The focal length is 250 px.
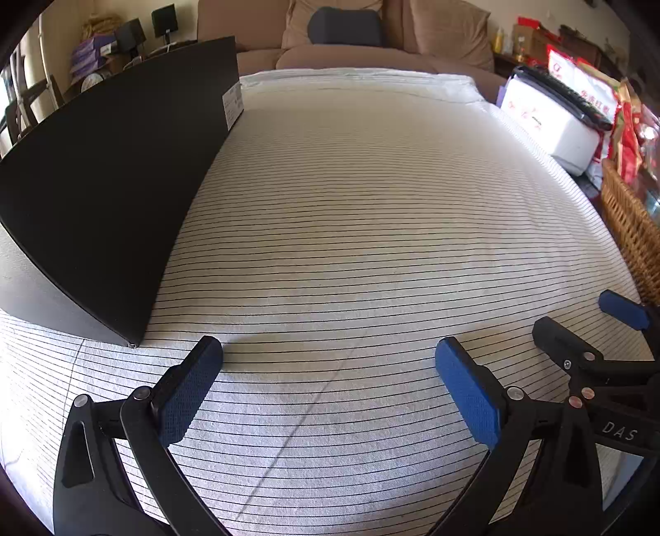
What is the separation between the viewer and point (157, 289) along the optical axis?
0.427 feet

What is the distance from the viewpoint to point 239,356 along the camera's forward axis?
0.112 metres

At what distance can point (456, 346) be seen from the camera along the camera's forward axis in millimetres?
93

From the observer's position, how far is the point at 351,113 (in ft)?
0.891

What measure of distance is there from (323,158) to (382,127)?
0.316 ft

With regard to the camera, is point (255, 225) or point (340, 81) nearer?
point (255, 225)

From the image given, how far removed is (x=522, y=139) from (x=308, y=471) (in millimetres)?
430

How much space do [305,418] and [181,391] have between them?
5.4 cm

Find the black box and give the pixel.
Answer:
(107, 198)

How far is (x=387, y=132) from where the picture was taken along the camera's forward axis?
24.0 cm

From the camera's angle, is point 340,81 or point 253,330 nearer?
point 253,330

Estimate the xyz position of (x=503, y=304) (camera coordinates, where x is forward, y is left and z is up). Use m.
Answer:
(0.126, -0.106, -0.023)

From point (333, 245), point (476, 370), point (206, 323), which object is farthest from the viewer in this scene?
point (333, 245)

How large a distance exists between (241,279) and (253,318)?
0.026 metres

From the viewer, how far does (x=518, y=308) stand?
123 mm

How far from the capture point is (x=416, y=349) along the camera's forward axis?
113mm

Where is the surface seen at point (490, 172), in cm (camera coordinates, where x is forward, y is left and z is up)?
(20.9, -16.8, 9.5)

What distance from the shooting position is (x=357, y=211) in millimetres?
168
